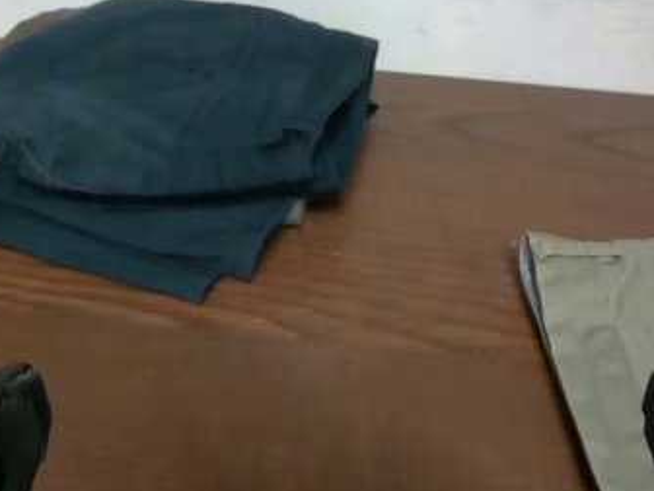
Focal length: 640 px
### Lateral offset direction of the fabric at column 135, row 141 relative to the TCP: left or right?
left

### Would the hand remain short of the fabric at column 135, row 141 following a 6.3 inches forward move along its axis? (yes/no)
yes

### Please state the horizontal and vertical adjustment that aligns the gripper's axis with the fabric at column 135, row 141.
left by 5.2 inches and down by 3.3 inches

